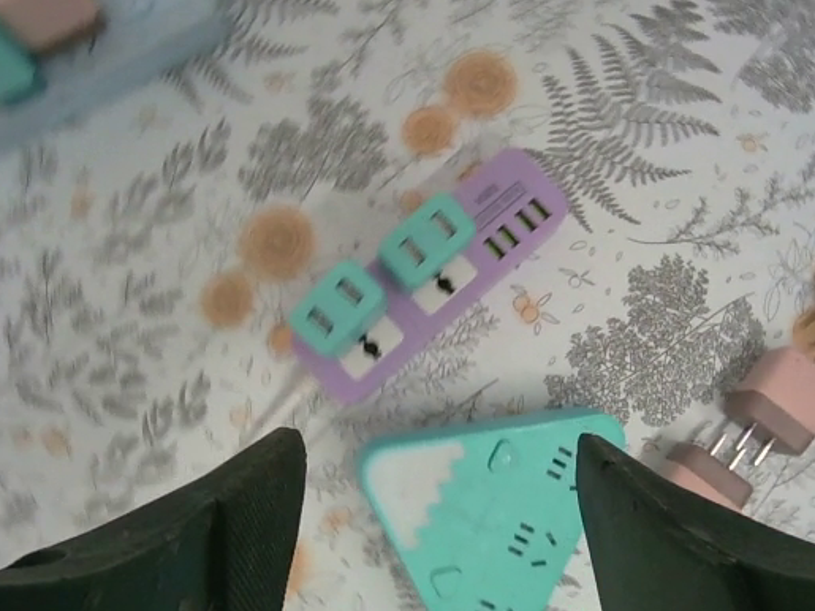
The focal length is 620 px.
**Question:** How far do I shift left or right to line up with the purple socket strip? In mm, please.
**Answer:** 37 millimeters right

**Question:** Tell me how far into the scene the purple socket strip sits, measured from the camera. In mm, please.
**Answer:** roughly 320 millimeters

